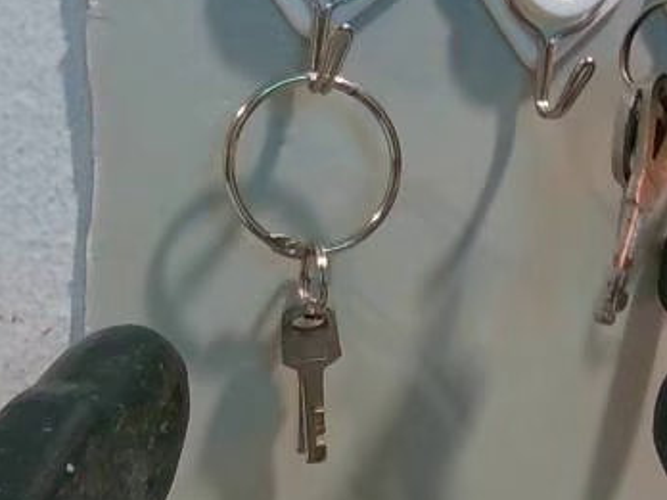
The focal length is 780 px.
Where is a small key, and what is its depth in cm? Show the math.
Position in the image: (309, 334)
Edges: (310, 315), (310, 462)
Size in pixels = 462 - 315 = 147 px
Physical size ~ 3.7 cm
Distance = focal length * physical size / size in pixels = 780 * 3.7 / 147 = 19.6 cm
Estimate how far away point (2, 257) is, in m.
0.171
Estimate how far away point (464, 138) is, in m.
0.197
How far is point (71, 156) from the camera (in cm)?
16.9
